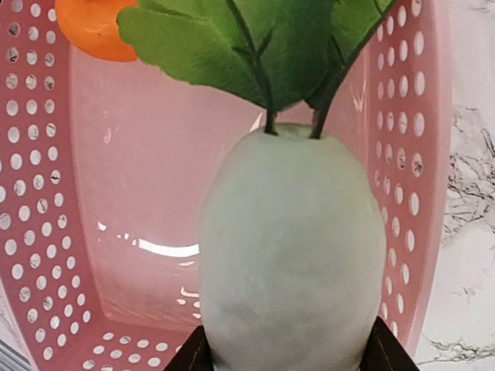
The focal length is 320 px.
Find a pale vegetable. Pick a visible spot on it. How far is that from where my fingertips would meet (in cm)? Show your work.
Where the fingertips would meet: pixel (280, 339), depth ≈ 9.4 cm
Pale vegetable: pixel (294, 237), depth ≈ 6.5 cm
Ahead = object depth − fingertip depth = 6.5 − 9.4 = -2.9 cm
Right of the fingertips ≈ 0.2 cm
Down from the fingertips ≈ -3.9 cm
Distance = √(ahead² + right² + down²) = √((-2.9)² + 0.2² + (-3.9)²) = 4.9 cm
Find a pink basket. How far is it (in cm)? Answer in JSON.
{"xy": [106, 152], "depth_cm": 18.6}
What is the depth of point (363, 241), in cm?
7.0
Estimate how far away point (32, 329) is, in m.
0.14
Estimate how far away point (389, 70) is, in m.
0.13
